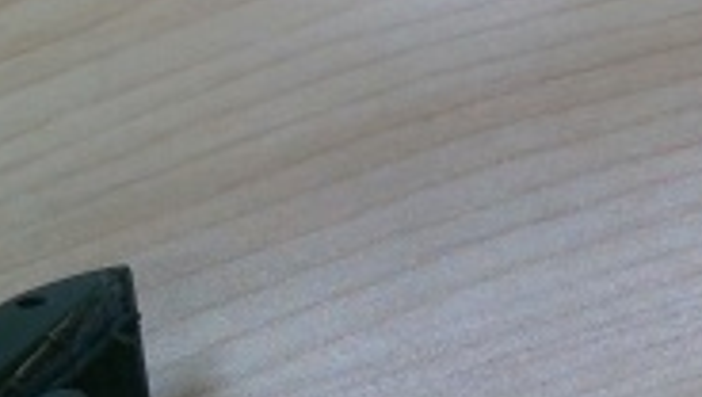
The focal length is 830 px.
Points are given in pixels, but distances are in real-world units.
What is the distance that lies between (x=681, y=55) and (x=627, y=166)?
0.021m

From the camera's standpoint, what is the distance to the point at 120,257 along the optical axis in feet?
0.375

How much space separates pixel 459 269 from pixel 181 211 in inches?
1.51

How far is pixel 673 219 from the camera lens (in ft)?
0.343

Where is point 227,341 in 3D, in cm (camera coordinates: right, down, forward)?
(-1.5, 1.8, 10.6)

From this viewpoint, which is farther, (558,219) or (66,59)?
(66,59)

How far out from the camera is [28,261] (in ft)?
0.380

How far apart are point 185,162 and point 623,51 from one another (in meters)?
0.064

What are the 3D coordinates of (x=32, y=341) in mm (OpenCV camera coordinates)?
(-27, 13, 75)

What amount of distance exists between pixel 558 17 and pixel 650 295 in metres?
0.046

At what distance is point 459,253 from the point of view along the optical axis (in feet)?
0.350

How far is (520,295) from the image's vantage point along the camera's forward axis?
0.336 feet

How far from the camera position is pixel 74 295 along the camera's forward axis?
3.23 inches

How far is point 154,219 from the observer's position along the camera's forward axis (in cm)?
11.6

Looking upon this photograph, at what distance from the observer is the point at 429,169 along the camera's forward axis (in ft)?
0.373

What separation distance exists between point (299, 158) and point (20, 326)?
0.049 m

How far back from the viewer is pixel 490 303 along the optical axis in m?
0.103

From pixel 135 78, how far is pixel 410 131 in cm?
4.2

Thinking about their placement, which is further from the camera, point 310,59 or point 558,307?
point 310,59

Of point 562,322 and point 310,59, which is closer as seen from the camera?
point 562,322

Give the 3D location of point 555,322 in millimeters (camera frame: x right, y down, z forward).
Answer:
(25, 15, 100)
